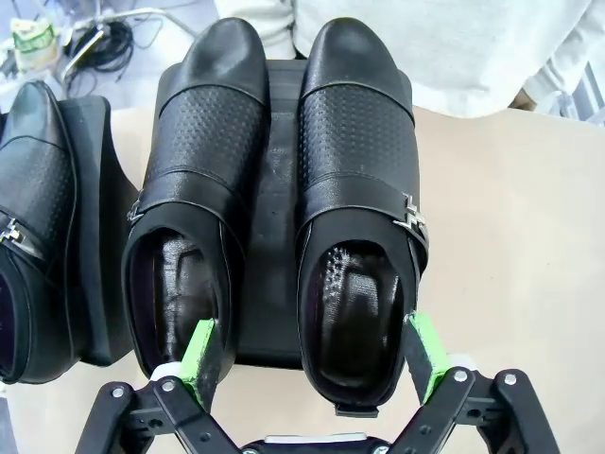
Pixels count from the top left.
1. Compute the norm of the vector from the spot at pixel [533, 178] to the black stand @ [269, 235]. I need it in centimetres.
I'd say 33.5 centimetres.
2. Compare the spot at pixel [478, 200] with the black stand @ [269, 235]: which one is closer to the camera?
Pretty sure it's the black stand @ [269, 235].
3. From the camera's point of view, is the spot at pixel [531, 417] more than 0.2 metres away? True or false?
false
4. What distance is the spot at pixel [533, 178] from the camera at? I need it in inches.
About 14.0 inches.
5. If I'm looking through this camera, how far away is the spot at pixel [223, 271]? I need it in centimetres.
Approximately 18.0 centimetres.
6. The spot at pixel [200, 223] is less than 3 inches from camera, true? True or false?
false
